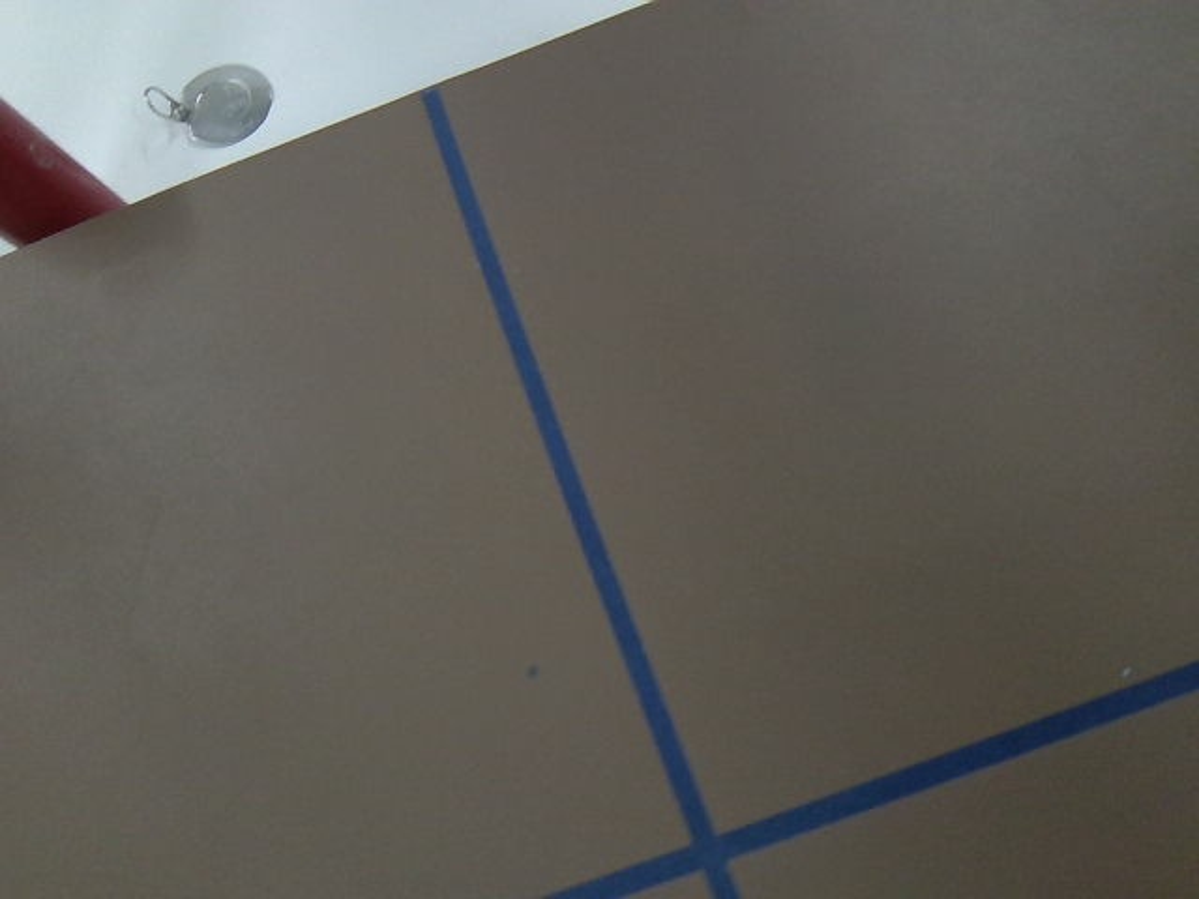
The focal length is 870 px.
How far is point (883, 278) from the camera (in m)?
0.40
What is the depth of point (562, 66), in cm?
45.9
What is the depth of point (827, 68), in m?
0.44
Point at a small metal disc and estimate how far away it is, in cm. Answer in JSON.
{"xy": [227, 105], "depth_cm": 58.3}
